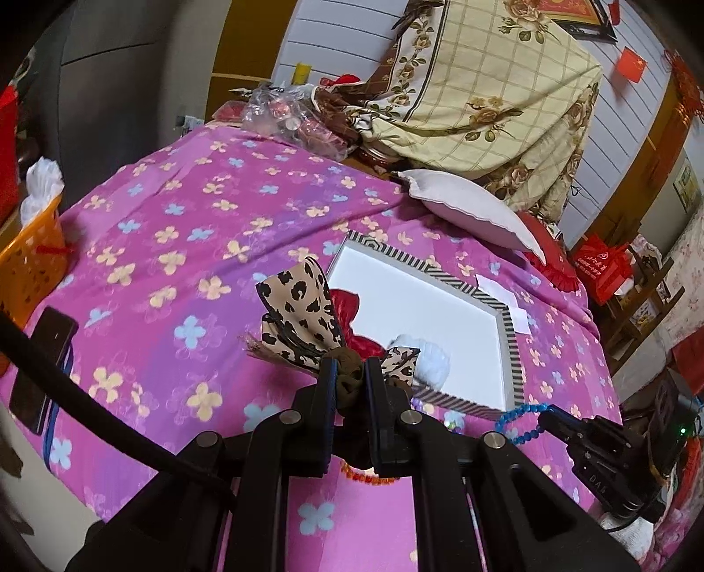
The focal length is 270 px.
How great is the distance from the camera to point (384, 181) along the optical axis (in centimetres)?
68.4

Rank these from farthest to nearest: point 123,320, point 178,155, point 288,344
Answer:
point 178,155 > point 123,320 > point 288,344

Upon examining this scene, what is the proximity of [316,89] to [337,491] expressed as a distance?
106.0 cm

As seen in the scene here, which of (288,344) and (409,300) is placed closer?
(288,344)

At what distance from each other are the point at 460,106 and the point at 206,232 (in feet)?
3.11

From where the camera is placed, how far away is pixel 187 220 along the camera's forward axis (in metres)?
0.38

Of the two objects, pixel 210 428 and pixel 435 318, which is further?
pixel 435 318

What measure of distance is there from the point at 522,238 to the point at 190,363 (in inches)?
28.41

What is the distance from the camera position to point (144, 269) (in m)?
0.28

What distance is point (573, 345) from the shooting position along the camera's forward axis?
54.6 centimetres

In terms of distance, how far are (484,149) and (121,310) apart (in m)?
1.08

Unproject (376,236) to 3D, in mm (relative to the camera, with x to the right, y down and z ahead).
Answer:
(46, -111, 501)

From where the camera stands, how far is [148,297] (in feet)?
0.88

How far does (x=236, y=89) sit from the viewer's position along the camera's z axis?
71.3 centimetres

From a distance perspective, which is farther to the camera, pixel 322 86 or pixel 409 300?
pixel 322 86

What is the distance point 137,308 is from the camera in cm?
25.5

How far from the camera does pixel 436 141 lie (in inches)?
33.30

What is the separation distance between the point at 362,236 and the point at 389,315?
13.9 cm

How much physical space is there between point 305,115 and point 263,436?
3.130ft

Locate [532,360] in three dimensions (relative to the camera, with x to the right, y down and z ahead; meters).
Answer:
(0.359, 0.130, 0.443)

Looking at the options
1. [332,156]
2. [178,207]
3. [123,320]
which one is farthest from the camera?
[332,156]

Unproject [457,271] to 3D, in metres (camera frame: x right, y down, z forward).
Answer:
(0.222, -0.051, 0.541)

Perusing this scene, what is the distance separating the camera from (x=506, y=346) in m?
0.41
